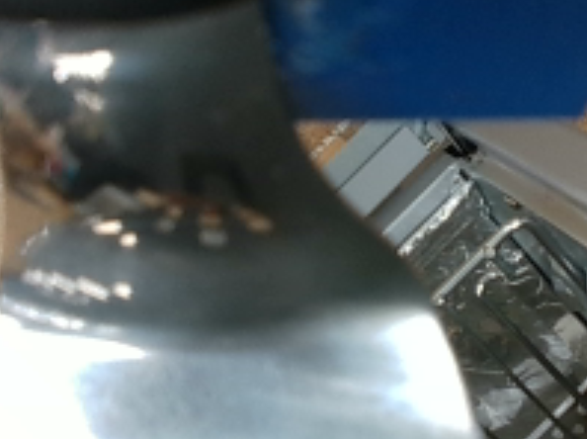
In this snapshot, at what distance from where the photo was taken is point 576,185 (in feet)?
0.793

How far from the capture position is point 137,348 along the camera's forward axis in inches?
3.15

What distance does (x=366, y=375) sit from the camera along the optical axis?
0.081 m

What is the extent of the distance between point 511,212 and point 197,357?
212mm

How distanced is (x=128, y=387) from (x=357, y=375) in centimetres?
2.0

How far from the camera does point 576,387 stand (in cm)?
34.7

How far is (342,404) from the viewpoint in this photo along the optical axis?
0.080 m

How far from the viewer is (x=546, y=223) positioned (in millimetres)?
254

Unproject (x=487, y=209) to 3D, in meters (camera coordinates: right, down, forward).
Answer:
(0.065, -0.004, 0.302)

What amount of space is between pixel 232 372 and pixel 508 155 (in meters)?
0.204

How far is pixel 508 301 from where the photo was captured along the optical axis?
33.3 cm

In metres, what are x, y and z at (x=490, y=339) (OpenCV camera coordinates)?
(0.075, 0.045, 0.338)

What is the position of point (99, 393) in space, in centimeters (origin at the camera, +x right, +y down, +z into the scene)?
(-1.7, 1.5, 8.0)

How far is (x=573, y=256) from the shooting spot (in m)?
0.260

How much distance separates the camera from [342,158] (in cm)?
30.8
